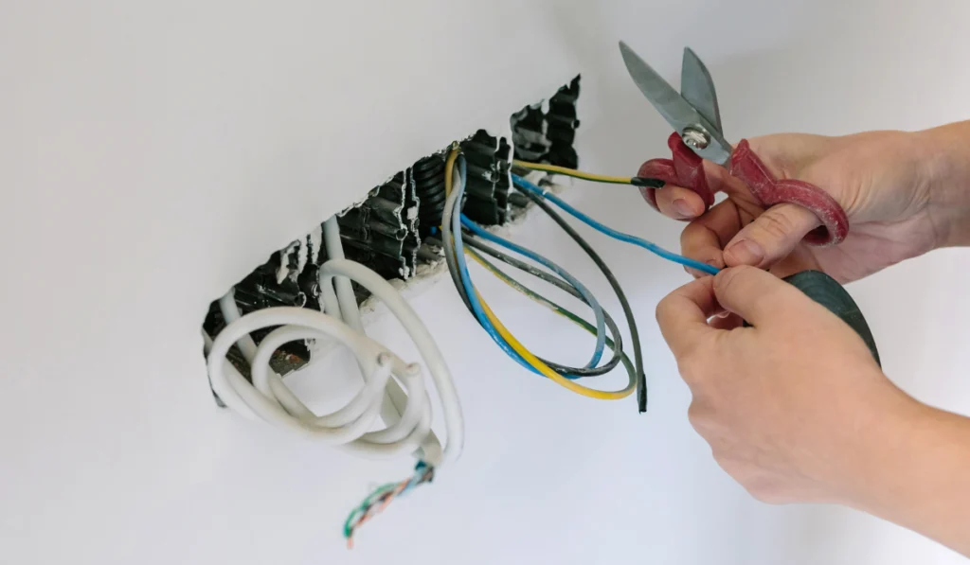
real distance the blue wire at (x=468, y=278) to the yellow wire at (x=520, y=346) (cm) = 4.4
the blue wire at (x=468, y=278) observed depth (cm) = 45.5
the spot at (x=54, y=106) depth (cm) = 30.7
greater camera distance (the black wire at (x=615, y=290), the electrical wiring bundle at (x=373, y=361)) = black wire
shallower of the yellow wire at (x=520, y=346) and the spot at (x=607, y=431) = yellow wire at (x=520, y=346)
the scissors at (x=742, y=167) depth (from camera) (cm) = 46.8
